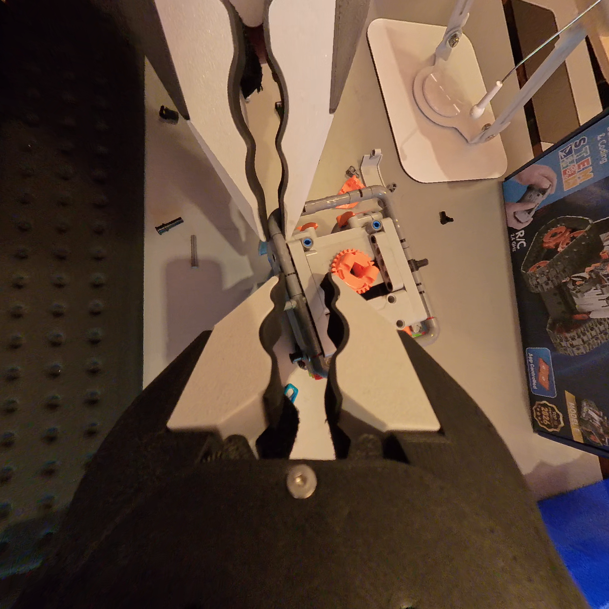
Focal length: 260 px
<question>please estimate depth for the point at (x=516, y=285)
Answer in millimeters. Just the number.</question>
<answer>319</answer>
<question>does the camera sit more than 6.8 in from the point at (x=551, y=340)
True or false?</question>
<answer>true</answer>
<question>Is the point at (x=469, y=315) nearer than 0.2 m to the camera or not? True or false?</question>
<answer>false</answer>
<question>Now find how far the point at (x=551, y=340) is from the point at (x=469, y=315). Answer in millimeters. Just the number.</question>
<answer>82</answer>
